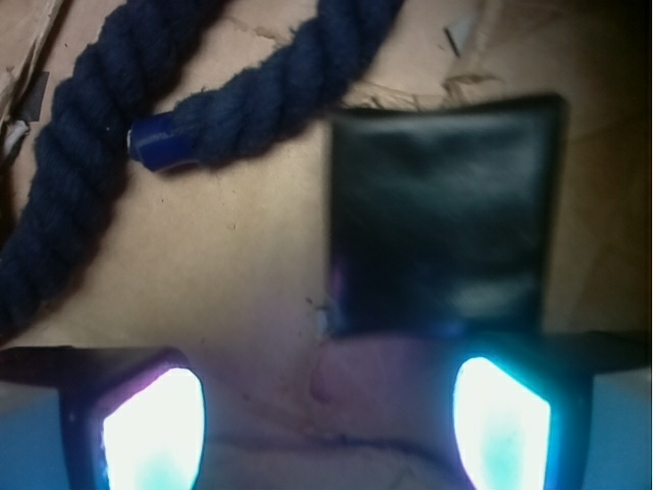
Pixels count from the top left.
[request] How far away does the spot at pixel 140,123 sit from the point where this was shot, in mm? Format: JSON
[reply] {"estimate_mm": 79}
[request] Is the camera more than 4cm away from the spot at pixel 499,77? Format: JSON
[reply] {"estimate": true}
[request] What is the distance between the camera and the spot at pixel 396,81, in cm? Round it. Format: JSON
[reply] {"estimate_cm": 9}
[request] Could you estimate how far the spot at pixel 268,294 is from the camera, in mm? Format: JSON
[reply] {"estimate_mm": 94}
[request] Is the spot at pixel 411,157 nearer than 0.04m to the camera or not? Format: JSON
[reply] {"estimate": false}
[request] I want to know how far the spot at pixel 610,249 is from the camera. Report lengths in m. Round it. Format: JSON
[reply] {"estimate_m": 0.09}
